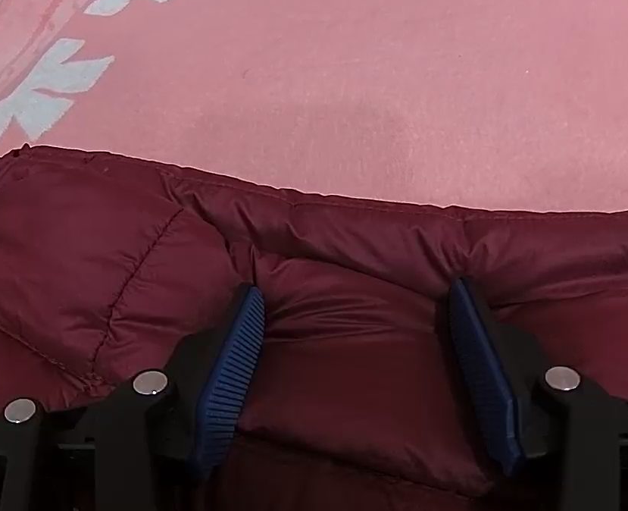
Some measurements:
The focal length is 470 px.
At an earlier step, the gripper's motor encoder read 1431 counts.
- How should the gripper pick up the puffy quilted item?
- Pinch a fold of the fabric gently and lift slowly so the stitching and padding aren't torn.
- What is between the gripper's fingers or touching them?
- The fingers are open around part of the dark red quilted fabric, and they appear to be on or just above it.
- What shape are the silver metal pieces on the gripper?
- Round, like small discs
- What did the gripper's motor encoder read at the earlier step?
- It read 1431 counts.
- please estimate depth for the maroon quilted puffer jacket at column 355, row 362
Answer in a sentence.
- The depth is 11.1 cm.
- Camera-to-surface at column 126, row 98 range? Answer in a sentence.
- The camera is 23.7 cm from the surface at column 126, row 98.
- At what distance from the camera does the pink blanket at column 393, row 43 appear? Tell me briefly.
- 21.3 cm from the camera.
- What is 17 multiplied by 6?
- 17 multiplied by 6 is 102.
